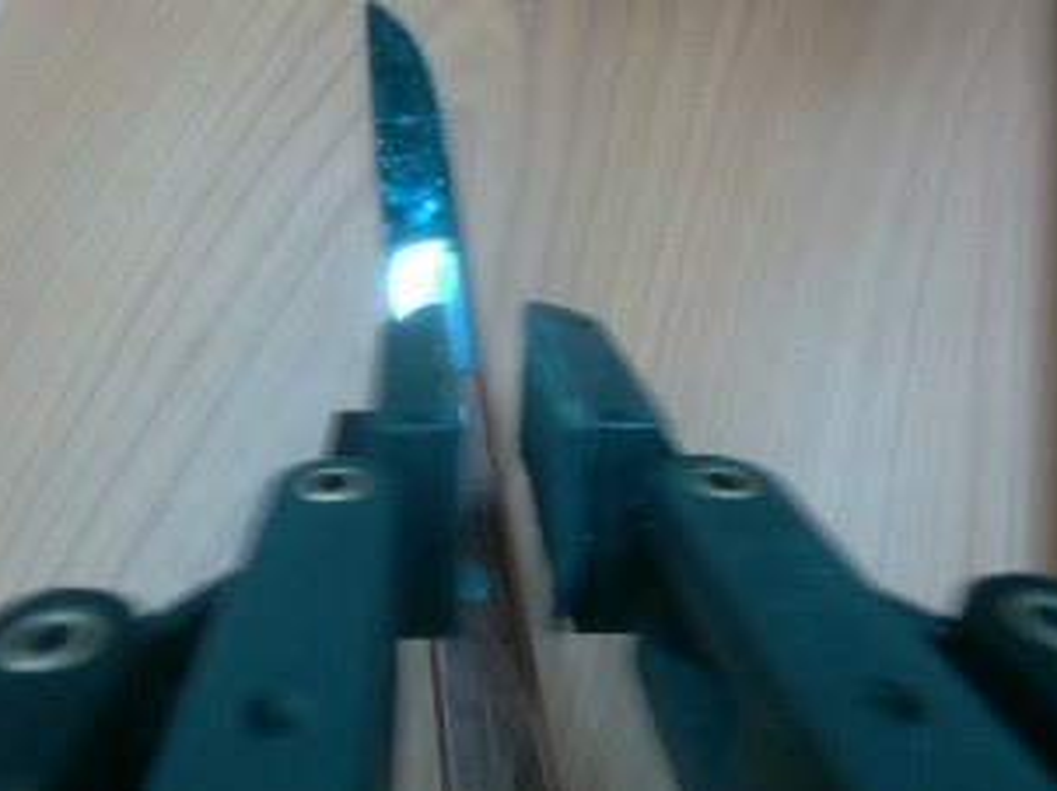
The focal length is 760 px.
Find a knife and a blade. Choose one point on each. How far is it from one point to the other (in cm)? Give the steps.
Knife: pixel (488, 691), depth ≈ 9.2 cm
Blade: pixel (425, 271), depth ≈ 13.8 cm
Difference across the image ≈ 6.0 cm
Depth difference = 13.8 - 9.2 = 4.6 cm
Total distance = √(difference across the image² + depth difference²) = √(6.0² + 4.6²) = 7.6 cm
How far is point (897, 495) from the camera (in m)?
0.12
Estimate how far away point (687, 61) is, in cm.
16.5
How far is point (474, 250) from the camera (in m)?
0.15
